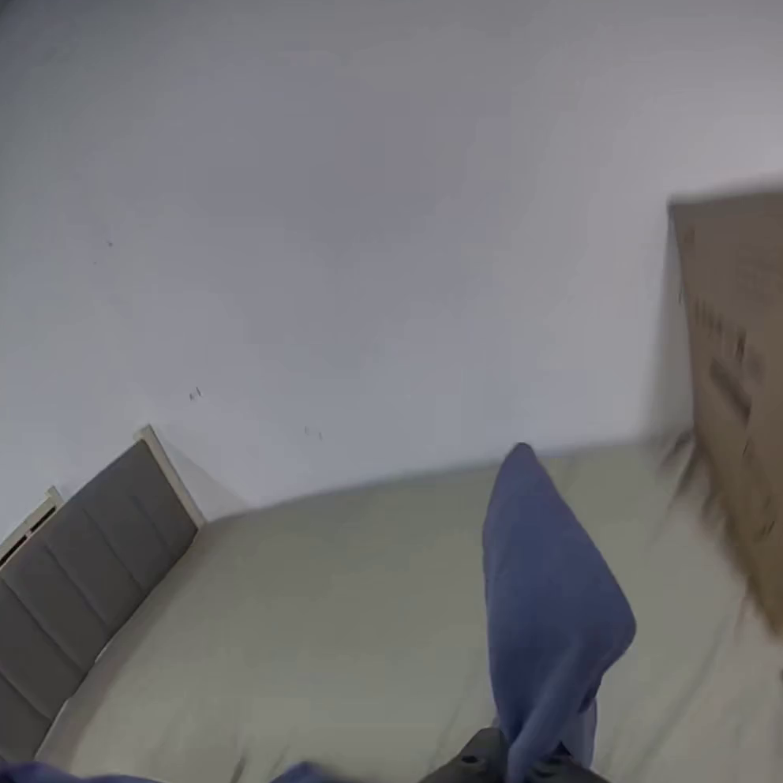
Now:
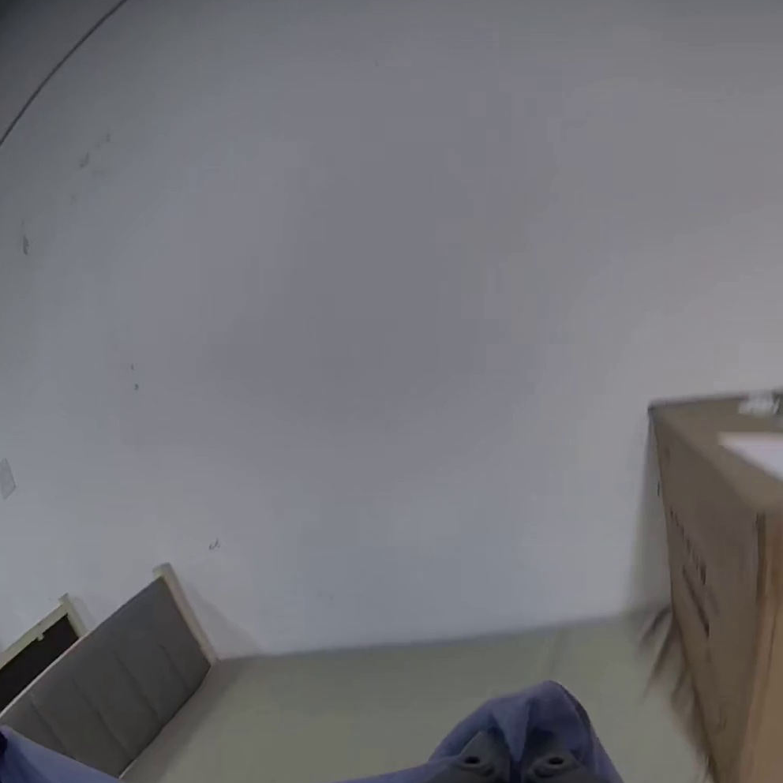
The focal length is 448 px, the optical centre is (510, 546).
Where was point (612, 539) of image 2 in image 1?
[628, 348]
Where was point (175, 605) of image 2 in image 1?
[159, 470]
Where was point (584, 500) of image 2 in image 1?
[596, 303]
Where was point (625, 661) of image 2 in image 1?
[643, 486]
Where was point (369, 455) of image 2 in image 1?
[356, 266]
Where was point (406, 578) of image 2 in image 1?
[398, 401]
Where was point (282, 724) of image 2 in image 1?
[264, 570]
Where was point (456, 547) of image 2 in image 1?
[453, 361]
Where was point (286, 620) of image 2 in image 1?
[273, 468]
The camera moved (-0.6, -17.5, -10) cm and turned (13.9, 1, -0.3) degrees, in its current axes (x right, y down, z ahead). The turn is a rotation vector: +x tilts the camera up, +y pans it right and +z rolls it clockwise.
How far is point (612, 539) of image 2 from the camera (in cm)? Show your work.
In image 1: (628, 348)
Lens distortion: too large to triangulate
Depth ≈ 104.0 cm
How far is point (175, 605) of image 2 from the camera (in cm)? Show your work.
In image 1: (159, 470)
Lens distortion: too large to triangulate
Depth ≈ 122.6 cm
